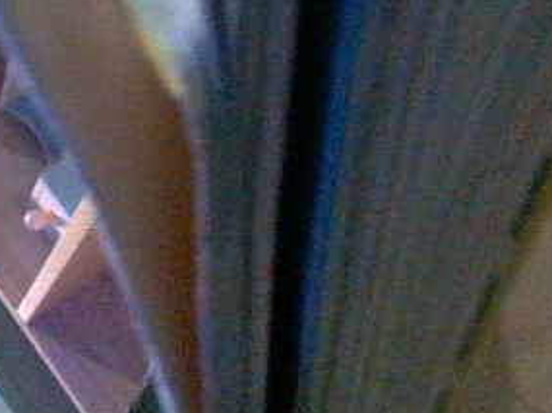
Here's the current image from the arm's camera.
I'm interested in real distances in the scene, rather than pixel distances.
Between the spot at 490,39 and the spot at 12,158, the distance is 83 cm.
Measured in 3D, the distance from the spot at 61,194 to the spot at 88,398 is 21 cm.
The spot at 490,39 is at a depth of 6 cm.
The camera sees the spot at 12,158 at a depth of 82 cm.
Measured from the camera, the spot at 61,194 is 72 cm away.
